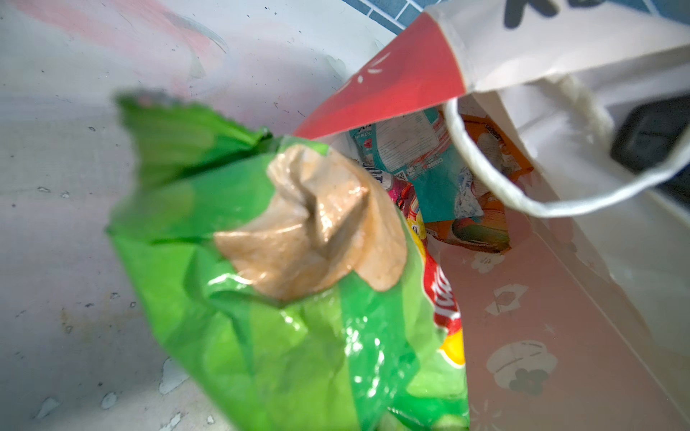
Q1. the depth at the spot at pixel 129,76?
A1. It's 19 cm away.

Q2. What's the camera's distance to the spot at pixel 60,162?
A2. 15 cm.

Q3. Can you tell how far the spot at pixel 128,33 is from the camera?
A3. That's 20 cm.

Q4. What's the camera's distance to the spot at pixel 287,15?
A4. Roughly 32 cm.

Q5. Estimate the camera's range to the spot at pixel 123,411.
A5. Looks like 14 cm.

